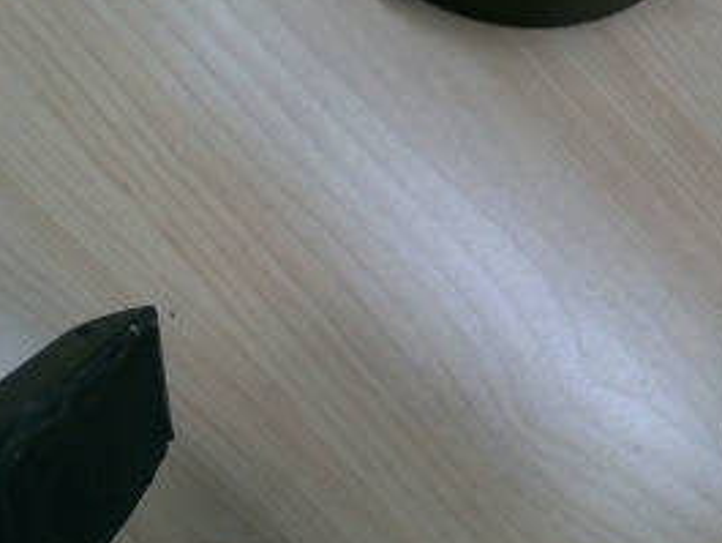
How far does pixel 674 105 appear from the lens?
7.80 inches

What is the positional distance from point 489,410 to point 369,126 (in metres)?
0.099

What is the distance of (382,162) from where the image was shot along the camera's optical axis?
194 millimetres

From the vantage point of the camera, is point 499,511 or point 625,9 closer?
point 499,511

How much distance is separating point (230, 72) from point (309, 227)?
58mm

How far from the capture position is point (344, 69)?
0.200 meters

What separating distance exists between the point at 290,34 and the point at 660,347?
0.160 m

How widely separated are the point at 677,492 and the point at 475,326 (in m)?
0.082

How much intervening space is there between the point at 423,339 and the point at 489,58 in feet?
0.321

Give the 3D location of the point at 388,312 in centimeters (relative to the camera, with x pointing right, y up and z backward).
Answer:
(0.9, -1.3, -18.6)

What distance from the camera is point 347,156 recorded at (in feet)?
0.639

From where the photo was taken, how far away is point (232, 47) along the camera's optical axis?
0.201 meters

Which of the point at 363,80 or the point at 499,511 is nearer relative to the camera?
the point at 499,511

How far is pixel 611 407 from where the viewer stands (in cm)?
18.1

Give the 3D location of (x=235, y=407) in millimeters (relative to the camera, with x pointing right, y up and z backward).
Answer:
(-38, -42, -182)

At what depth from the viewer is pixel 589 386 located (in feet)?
0.598

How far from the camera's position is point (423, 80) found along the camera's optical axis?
199 mm

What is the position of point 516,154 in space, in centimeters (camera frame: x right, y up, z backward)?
(5.2, 3.9, -19.5)

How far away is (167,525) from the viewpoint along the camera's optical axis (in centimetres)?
17.6

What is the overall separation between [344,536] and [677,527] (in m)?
0.103
